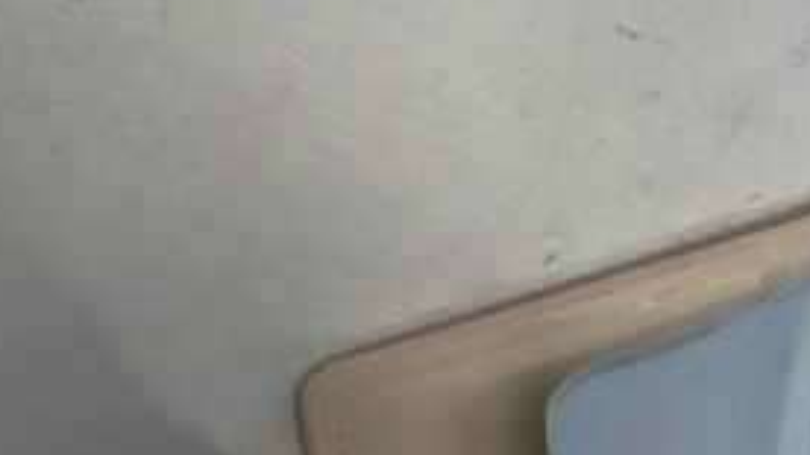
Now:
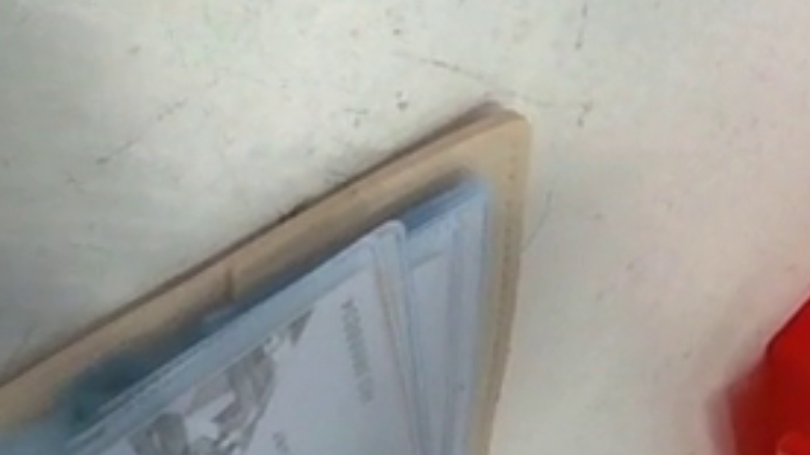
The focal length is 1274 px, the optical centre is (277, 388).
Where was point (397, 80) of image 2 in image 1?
out of view
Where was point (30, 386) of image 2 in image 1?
out of view
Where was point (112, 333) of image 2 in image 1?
out of view
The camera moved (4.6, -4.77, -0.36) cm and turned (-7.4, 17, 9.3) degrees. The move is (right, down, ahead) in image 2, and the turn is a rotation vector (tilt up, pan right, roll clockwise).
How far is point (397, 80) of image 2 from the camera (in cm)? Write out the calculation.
Same point in image 1: out of view, so can't triangulate
Depth: about 18.3 cm
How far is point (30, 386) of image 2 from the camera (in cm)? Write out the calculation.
Same point in image 1: out of view, so can't triangulate
Depth: about 16.9 cm
